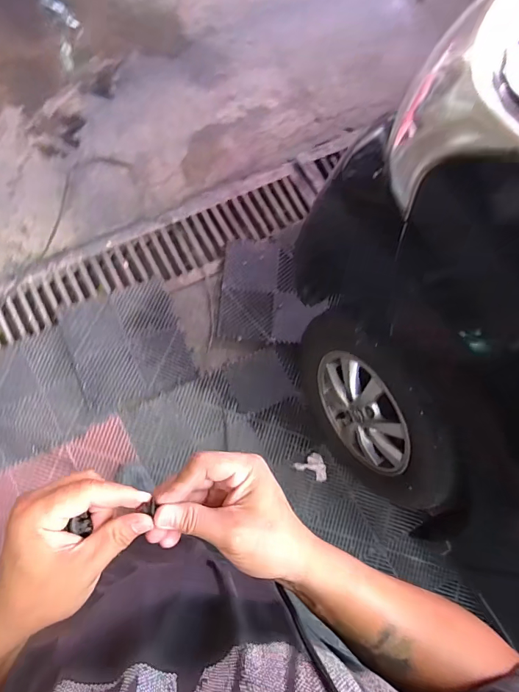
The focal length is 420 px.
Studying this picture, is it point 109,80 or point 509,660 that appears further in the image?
point 109,80

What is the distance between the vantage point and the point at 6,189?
59.38 inches

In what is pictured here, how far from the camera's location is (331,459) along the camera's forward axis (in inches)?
55.55

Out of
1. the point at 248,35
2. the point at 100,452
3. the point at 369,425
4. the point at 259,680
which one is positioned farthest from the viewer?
the point at 248,35

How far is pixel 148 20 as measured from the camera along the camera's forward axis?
1892 mm

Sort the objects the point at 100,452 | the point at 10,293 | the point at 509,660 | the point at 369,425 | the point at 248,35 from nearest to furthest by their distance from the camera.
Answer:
the point at 509,660
the point at 369,425
the point at 100,452
the point at 10,293
the point at 248,35

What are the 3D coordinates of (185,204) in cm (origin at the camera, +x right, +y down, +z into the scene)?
(-29.9, -52.7, 170.8)

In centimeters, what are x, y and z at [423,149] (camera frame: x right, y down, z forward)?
(25.6, -30.4, 78.1)

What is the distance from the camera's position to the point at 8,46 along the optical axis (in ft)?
5.754

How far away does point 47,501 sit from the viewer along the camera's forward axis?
0.261m

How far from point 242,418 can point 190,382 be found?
22.2 cm

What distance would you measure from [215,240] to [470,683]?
5.022ft

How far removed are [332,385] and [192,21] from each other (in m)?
1.668

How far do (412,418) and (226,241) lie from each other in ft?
3.257

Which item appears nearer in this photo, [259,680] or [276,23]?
[259,680]

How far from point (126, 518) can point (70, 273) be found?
1.423 meters

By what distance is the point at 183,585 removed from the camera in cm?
36.1

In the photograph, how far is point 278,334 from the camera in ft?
5.009

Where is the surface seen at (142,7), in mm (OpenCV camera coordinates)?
(-494, -1338, 1909)

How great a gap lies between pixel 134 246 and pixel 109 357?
1.521 ft

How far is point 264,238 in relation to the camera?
167.7 centimetres

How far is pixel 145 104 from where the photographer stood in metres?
1.772

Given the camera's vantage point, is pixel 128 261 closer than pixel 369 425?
No
